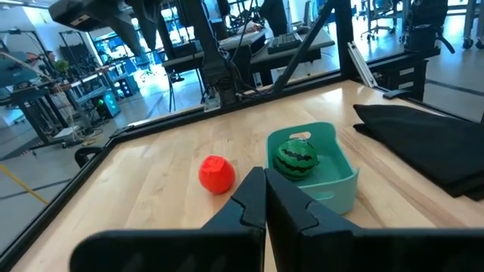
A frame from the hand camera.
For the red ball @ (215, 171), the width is 2 inches.
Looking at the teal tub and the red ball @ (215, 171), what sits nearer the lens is the teal tub.
